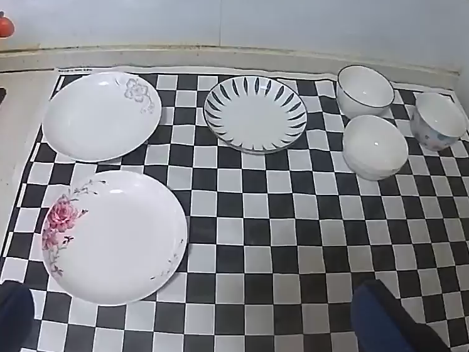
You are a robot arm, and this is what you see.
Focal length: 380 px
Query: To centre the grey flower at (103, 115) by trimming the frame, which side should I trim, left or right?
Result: Right.
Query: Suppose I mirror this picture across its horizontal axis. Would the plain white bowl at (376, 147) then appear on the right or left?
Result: Right.
